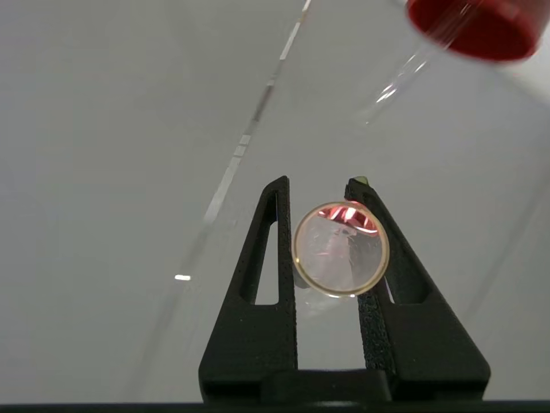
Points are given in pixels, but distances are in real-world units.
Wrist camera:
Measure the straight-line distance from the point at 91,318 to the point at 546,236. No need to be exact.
Somewhere around 0.66 m.
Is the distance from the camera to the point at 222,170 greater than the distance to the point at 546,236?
No.
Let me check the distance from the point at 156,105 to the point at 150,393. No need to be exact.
Roughly 0.38 m in a straight line.
